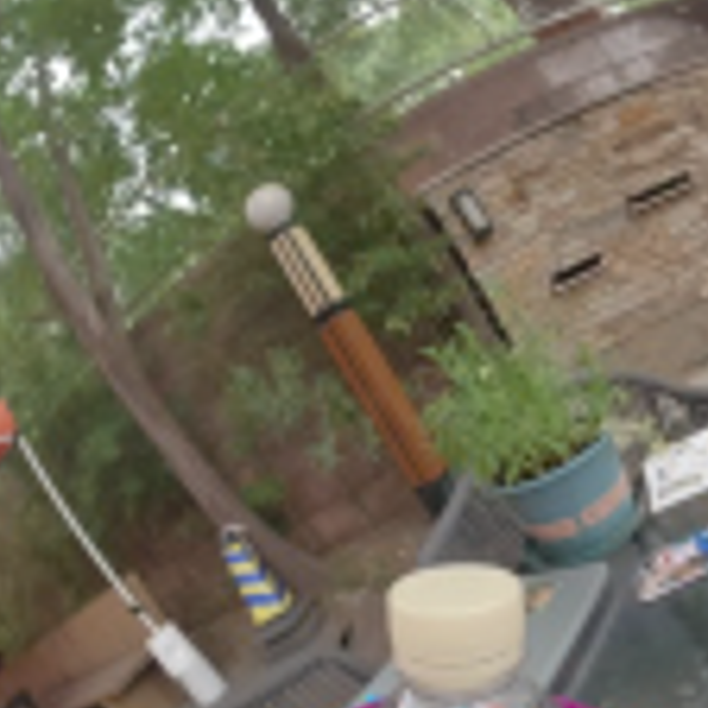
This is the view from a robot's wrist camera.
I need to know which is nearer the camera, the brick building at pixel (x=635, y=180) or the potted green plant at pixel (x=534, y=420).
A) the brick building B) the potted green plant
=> B
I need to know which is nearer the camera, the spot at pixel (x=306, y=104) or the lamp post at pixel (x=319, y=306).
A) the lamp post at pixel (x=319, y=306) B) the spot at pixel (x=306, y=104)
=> A
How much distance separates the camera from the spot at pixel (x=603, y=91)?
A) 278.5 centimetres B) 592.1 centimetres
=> A
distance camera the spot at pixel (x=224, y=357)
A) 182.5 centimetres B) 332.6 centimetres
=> B
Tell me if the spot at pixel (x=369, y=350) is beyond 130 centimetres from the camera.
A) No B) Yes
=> B
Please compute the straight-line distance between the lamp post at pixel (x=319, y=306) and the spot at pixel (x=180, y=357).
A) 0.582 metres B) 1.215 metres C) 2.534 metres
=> B
